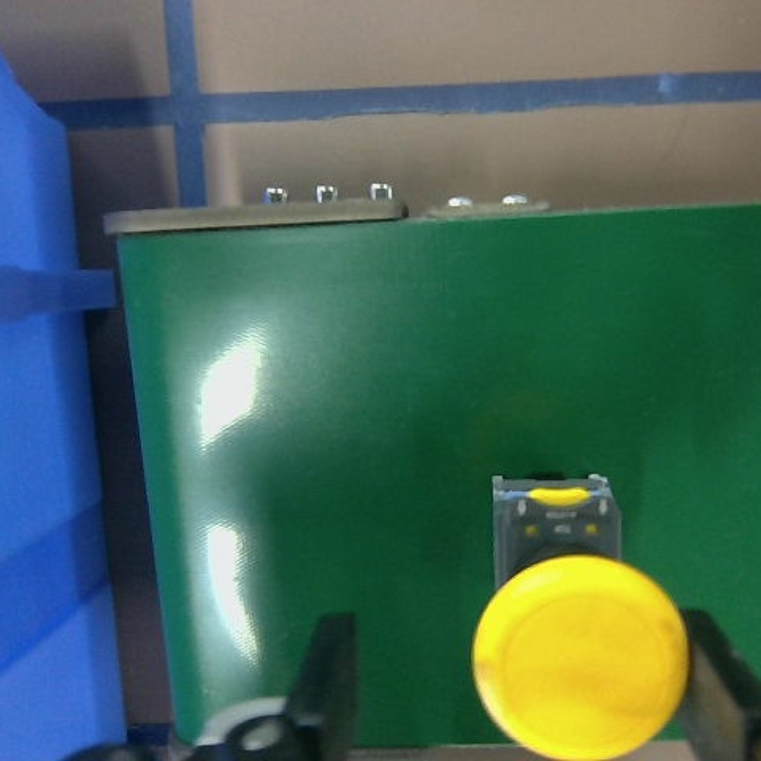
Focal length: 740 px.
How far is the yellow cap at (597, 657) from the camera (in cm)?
13.5
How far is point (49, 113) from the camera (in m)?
0.26
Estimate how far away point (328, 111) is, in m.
0.26
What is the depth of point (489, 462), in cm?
19.9
